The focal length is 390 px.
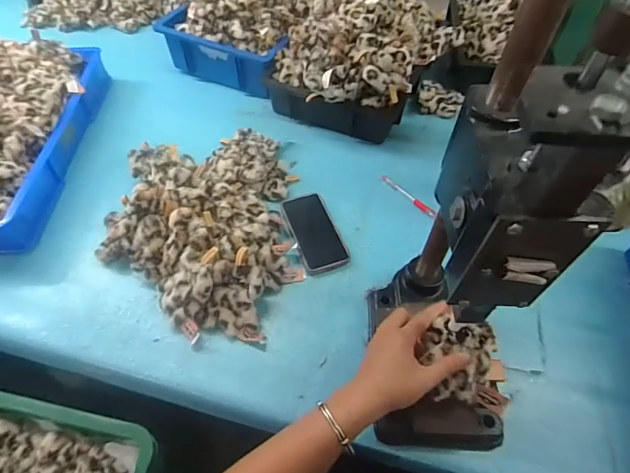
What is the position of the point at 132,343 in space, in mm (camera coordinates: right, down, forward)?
(-271, 159, 575)

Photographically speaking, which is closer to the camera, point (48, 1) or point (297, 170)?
point (297, 170)

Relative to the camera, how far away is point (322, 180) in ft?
2.555

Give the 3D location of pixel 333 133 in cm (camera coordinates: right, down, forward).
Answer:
(4.1, -23.1, 86.7)

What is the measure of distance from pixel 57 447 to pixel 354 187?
0.648 meters

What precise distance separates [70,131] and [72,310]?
0.390 m

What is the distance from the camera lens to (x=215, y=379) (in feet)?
1.800

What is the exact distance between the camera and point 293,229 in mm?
704

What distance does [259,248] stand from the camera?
61.8cm

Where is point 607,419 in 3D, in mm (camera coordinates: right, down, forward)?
(390, 244, 517)

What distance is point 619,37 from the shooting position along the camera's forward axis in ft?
0.681

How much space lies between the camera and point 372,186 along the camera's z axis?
774 millimetres

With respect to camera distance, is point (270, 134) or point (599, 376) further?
point (270, 134)

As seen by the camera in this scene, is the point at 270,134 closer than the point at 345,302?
No

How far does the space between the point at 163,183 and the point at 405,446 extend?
23.03 inches

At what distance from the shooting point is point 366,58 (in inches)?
29.54

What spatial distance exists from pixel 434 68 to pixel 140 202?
91.3cm

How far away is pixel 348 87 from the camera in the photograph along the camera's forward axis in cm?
75.5

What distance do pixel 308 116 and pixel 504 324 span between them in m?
0.579

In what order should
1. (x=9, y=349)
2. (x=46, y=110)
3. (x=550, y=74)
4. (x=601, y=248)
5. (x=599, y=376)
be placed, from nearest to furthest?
(x=550, y=74), (x=601, y=248), (x=599, y=376), (x=9, y=349), (x=46, y=110)

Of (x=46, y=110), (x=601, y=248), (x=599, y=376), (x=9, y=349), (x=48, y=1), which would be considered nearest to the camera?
(x=601, y=248)

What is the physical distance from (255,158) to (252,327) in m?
0.329

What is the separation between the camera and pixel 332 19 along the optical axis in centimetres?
83.5
